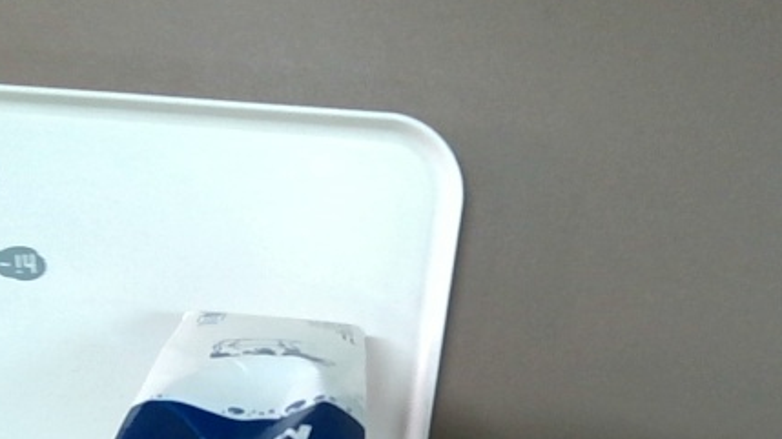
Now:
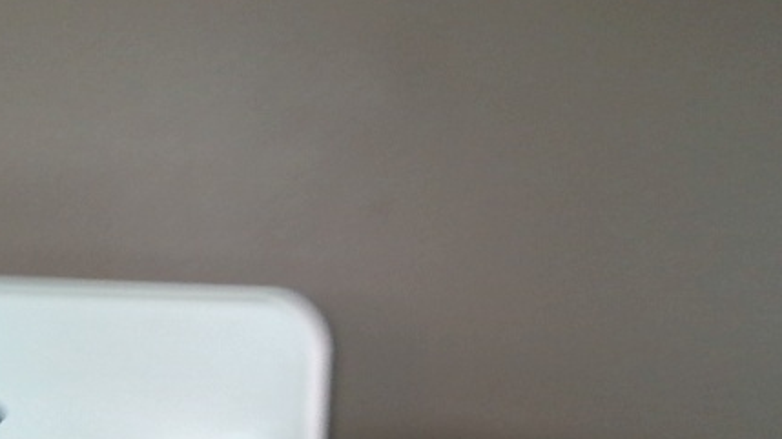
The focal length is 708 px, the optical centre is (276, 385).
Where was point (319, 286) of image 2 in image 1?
[454, 116]
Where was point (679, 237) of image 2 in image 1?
out of view
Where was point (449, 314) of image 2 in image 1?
[616, 158]
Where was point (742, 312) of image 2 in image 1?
out of view
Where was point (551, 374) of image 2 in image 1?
[739, 241]
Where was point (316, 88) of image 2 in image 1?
out of view
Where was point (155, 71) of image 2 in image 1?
out of view
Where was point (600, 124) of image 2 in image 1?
out of view
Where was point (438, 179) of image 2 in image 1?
out of view
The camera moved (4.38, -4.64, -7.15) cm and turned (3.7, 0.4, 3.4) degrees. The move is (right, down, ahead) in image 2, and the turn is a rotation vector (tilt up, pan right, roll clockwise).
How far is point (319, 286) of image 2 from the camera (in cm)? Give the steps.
Same point in image 1: (454, 116)
Lens distortion: small
Corrected for the turn = (454, 116) rotated by (-3.7, -0.4, -3.4) degrees = (430, 158)
Shift in y = 158 - 286 = -128 px
Pixels from centre = 158 - 385 = -227 px
Depth = (focal length * move down - pixels from centre * move ahead) / shift = (708 * (-4.64) - (-227) * (-7.15)) / (-128) = (-3285.12 - 1623.05) / (-128) = -4908.17 / (-128) = 38.3 cm
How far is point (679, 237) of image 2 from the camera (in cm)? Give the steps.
Same point in image 1: out of view, so can't triangulate
Estimated depth ~ 34.9 cm
